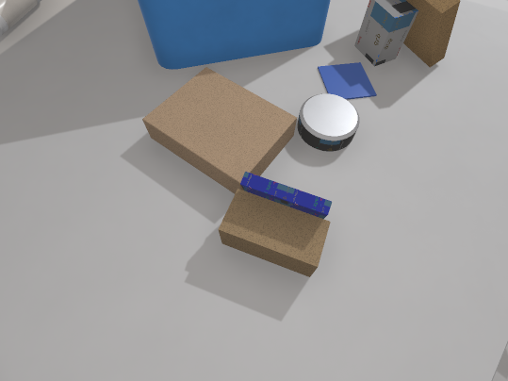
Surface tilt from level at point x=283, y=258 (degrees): 89
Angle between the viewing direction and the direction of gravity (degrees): 27
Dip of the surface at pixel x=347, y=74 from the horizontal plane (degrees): 0
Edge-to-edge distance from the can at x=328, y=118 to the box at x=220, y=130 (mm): 7
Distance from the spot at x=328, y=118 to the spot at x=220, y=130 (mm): 149
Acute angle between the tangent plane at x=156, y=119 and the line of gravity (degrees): 90
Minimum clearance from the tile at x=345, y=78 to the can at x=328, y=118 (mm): 16
